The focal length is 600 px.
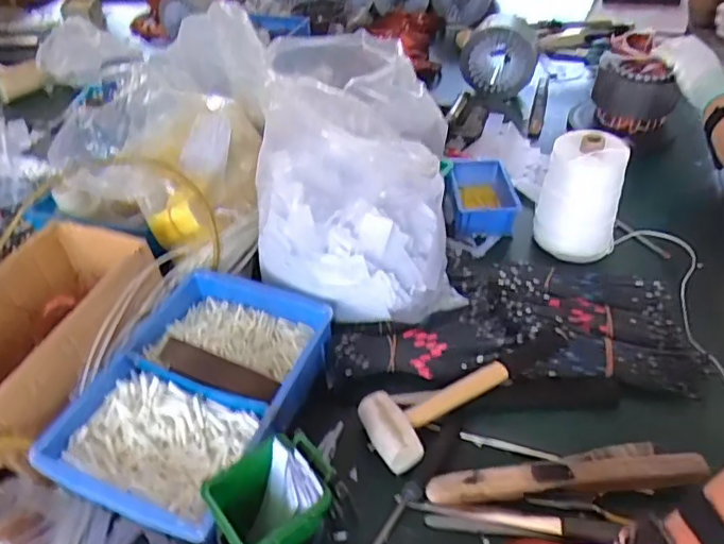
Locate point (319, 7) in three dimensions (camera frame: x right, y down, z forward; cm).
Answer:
(-11.8, -72.5, 164.3)

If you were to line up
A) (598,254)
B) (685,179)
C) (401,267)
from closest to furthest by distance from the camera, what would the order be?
(401,267) → (598,254) → (685,179)

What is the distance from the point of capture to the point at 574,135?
83.4cm

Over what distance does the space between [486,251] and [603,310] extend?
0.206m

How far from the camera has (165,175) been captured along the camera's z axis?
2.635 ft

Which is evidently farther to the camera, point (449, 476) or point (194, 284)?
point (194, 284)

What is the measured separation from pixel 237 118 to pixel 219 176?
13.3 cm

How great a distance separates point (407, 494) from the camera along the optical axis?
0.609 metres

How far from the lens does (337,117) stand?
717mm

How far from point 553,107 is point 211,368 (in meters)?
0.960

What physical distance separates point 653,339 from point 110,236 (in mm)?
694

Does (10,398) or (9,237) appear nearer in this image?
(10,398)

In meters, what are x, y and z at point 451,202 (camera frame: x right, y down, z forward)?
(0.146, -0.113, 0.972)

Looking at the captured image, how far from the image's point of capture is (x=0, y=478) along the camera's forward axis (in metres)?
0.623

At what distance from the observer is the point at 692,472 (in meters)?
0.598

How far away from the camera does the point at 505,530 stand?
592mm

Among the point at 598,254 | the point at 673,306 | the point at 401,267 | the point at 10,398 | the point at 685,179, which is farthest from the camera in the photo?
the point at 685,179

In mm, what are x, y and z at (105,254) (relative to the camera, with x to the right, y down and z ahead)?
(-338, -23, 788)

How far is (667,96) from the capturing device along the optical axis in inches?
44.13

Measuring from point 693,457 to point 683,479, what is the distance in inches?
1.02

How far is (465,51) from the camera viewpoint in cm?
139.4

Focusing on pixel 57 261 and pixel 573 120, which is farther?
pixel 573 120

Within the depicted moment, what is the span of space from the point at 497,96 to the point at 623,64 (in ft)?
0.885
